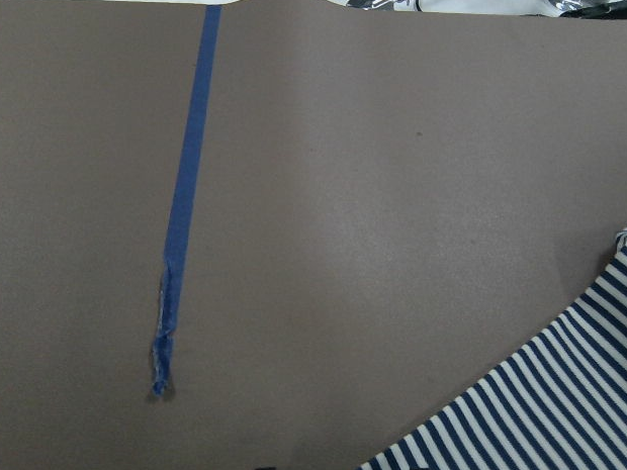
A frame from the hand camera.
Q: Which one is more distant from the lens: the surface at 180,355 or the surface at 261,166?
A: surface at 261,166
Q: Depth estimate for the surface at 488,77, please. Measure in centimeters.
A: 29.0
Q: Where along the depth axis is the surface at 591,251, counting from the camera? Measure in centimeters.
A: 22.4
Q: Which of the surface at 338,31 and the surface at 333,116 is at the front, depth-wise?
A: surface at 333,116
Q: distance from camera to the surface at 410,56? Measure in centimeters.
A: 29.6
